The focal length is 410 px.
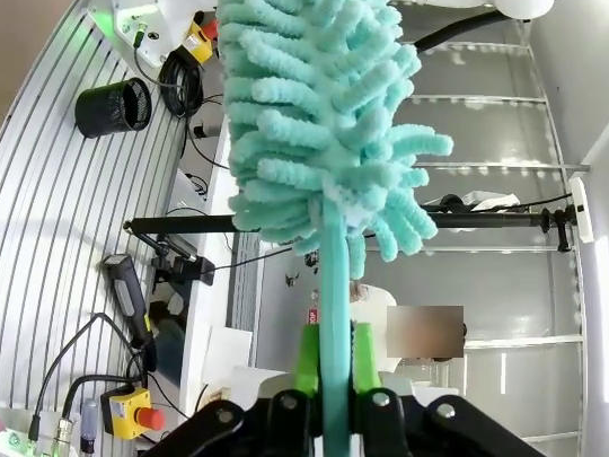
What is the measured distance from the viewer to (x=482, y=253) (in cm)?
248.2

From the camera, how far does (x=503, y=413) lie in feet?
6.850

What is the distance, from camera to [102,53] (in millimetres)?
597

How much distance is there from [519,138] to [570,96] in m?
0.551

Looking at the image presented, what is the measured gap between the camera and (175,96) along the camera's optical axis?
0.828m

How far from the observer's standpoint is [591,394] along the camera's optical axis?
1.990 metres

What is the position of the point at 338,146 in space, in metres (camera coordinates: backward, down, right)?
(-0.118, -0.024, 0.010)

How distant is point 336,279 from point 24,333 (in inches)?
16.81

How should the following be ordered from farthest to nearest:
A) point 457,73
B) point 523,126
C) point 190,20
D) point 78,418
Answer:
point 457,73, point 523,126, point 190,20, point 78,418

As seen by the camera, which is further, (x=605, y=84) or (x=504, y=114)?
(x=504, y=114)

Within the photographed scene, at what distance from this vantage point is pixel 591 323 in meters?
2.127

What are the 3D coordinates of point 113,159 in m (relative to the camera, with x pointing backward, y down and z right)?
(-0.639, -0.119, -0.326)

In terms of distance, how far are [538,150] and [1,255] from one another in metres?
3.261

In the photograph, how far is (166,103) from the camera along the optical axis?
820mm

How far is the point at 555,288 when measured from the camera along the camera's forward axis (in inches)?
89.93

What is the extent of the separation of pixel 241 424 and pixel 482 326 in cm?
255.1

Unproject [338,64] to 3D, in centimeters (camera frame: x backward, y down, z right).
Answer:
(-12.1, -5.2, 1.0)

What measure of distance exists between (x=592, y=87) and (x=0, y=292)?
3161mm

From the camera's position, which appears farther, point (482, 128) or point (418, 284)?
point (482, 128)

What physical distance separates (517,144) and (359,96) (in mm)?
3198

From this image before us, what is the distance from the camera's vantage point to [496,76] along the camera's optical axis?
3.104 metres

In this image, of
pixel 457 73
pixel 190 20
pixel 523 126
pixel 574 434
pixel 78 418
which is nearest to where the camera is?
pixel 78 418
